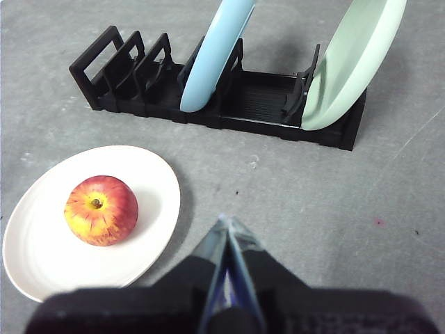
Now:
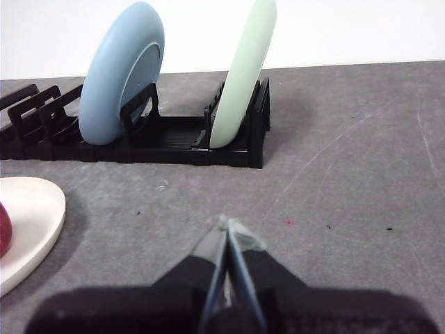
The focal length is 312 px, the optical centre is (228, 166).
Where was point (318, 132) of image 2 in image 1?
[413, 105]
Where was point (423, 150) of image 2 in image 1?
out of view
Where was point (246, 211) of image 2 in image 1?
[337, 203]
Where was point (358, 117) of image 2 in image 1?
out of view
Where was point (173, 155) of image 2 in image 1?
[262, 127]
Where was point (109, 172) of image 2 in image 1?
[202, 138]
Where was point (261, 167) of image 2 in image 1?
[350, 149]
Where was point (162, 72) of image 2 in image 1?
out of view
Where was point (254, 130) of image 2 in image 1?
[353, 119]
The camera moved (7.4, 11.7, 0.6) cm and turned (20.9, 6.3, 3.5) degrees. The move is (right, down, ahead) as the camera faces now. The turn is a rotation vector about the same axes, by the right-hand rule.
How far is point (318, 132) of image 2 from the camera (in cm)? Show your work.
In image 1: (413, 105)
Lens distortion: small
Without the rotation = (413, 105) rotated by (-20.9, -6.3, -3.5) degrees = (367, 211)
Disparity in y = 211 - 132 = 79 px
Pixels from centre = 211 - 166 = 45 px
Depth = (focal length * move down - pixels from centre * move ahead) / disparity = (312 * 11.7 - 45 * 0.6) / 79 = (3650.4 - 27) / 79 = 3623.4 / 79 = 45.9 cm
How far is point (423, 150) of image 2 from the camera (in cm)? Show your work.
In image 1: out of view, so can't triangulate
Depth by eye: about 38.9 cm
